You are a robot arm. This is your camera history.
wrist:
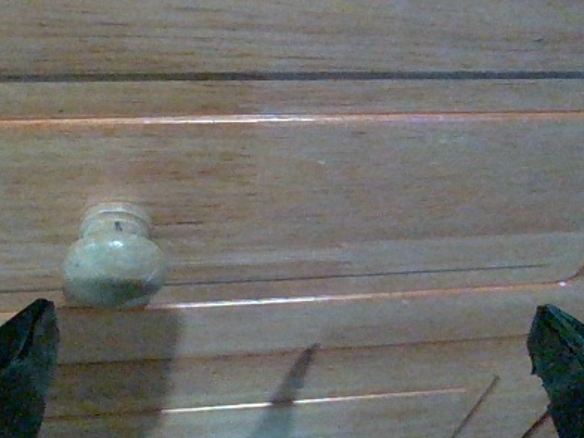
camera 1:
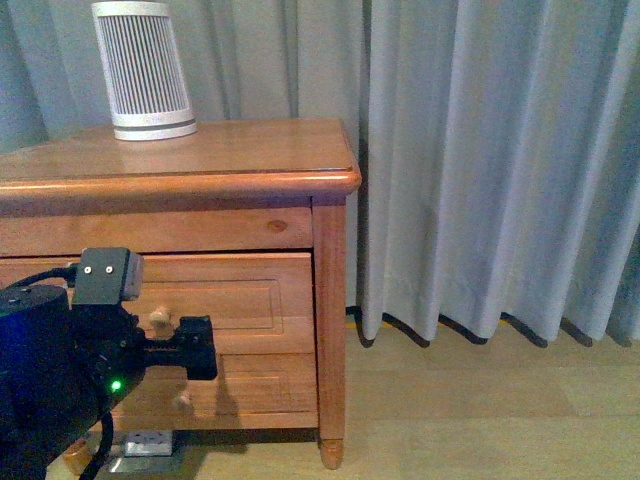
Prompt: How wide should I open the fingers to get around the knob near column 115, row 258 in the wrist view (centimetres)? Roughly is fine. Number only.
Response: 2

